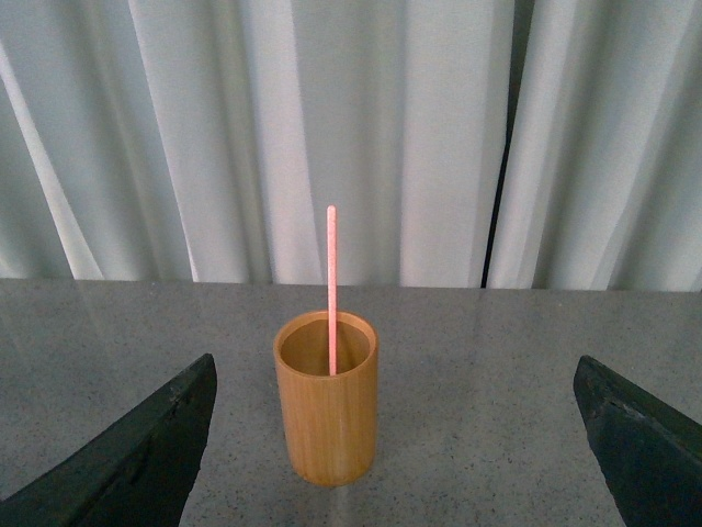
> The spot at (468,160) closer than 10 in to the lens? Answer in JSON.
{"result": false}
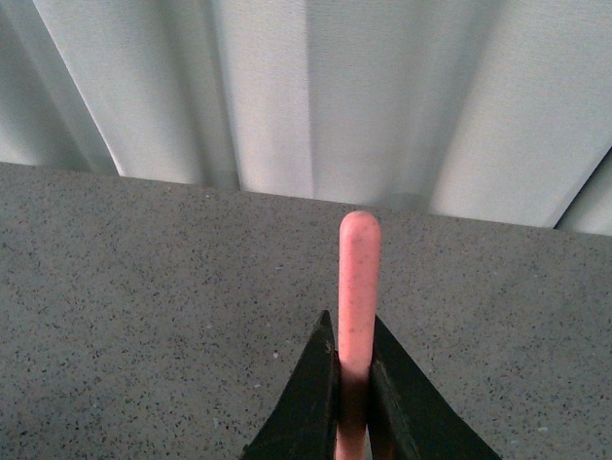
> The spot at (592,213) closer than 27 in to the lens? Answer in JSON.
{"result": true}
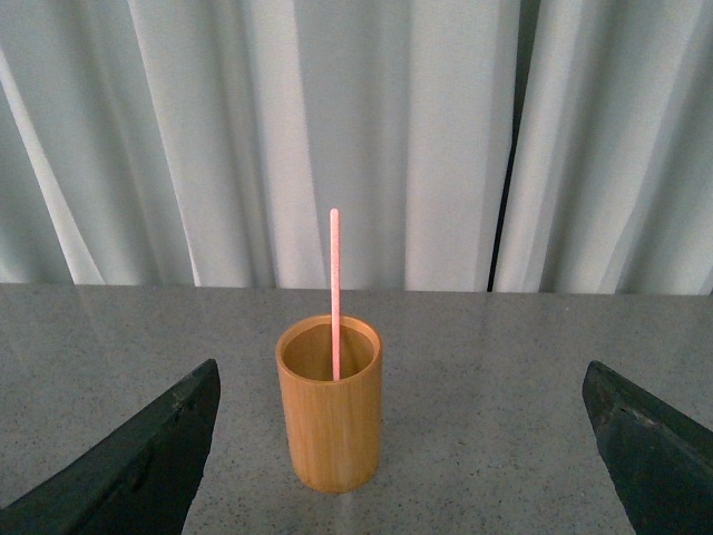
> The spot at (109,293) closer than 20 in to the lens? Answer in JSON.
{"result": false}
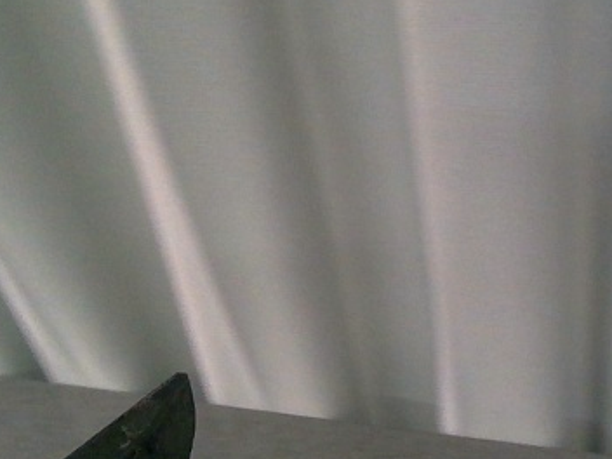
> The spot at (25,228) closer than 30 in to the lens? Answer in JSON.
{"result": true}
